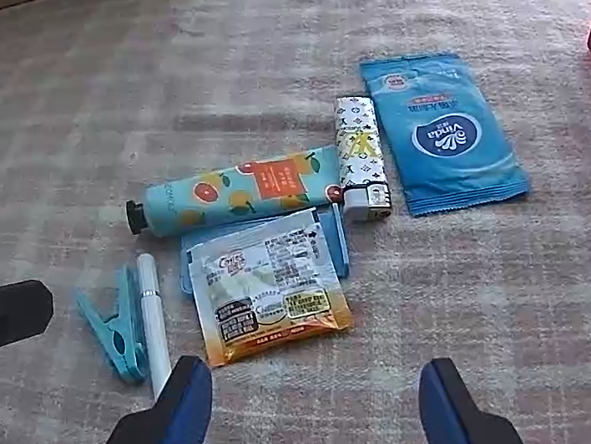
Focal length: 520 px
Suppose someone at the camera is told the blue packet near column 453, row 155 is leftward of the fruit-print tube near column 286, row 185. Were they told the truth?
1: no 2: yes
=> 1
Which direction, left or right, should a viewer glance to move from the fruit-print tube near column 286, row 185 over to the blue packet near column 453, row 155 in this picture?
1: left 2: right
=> 2
